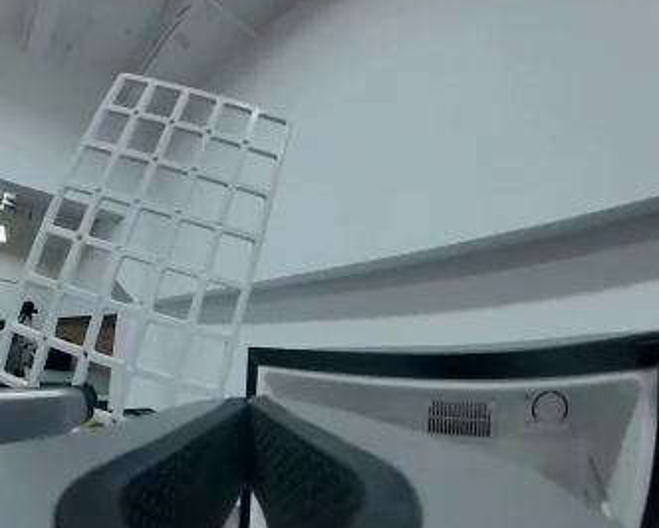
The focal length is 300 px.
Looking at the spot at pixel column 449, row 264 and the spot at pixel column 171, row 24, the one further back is the spot at pixel column 171, row 24.
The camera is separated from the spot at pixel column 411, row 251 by 907 mm.
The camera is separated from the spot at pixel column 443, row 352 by 252 mm.
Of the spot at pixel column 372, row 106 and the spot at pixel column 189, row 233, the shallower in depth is the spot at pixel column 372, row 106.
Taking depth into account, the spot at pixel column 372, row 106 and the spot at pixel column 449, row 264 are 628 mm apart.
